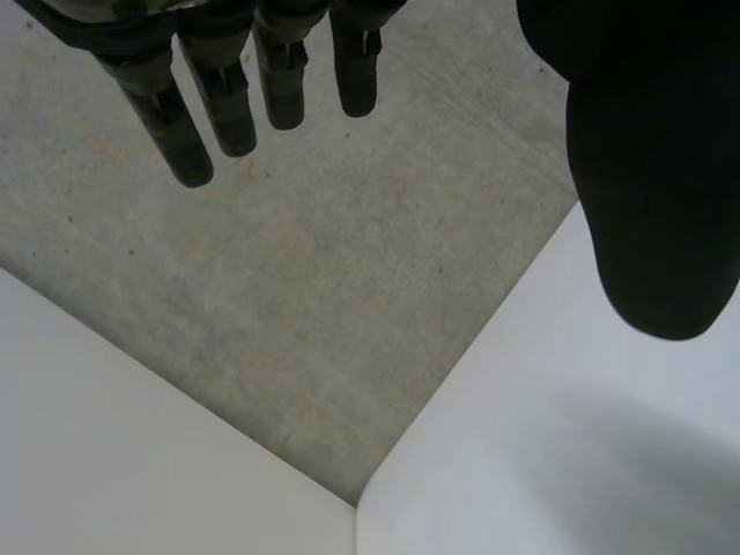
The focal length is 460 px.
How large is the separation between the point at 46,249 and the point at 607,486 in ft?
2.35

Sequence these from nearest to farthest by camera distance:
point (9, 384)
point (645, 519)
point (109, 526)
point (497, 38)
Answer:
point (645, 519), point (109, 526), point (9, 384), point (497, 38)

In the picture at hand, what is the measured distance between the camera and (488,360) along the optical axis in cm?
56.5

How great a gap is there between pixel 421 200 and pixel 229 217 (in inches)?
10.65

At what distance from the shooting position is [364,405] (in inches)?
26.23

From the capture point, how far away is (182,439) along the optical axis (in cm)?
54.4

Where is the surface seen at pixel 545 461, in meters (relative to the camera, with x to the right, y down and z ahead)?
(0.133, 0.138, 0.345)

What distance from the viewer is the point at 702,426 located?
24.8cm

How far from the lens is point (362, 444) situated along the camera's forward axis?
0.67 meters

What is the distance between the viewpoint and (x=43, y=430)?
0.42 metres

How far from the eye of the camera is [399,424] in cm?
67.0

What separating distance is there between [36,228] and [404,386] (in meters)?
0.56

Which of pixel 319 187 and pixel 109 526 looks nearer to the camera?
pixel 109 526

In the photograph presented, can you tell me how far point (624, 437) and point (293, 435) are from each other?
19.09 inches

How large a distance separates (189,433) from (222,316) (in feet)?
0.54

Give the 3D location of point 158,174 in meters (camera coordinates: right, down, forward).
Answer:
(-0.294, -0.149, 0.625)

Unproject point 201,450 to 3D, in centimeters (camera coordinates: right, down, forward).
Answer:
(-20.7, 20.6, 55.1)

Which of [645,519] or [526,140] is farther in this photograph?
[526,140]

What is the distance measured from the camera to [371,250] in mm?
646

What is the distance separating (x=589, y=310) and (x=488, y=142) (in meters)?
0.31

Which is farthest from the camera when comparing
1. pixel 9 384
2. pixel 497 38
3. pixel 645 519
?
pixel 497 38

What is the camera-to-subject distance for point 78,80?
0.61 m
